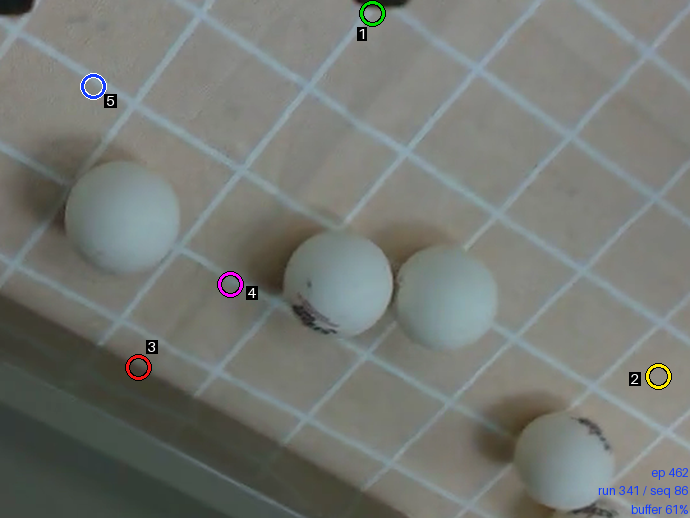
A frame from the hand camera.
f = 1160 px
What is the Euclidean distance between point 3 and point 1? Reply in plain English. About 0.170 m.
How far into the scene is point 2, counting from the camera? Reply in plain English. The camera is 0.517 m from point 2.
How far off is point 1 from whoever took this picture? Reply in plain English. Around 0.401 m.
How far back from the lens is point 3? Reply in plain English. 0.462 m from the camera.
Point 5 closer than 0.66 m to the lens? Yes.
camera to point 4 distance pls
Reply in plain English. I'd say 0.450 m.
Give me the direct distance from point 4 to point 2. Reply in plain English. About 0.195 m apart.
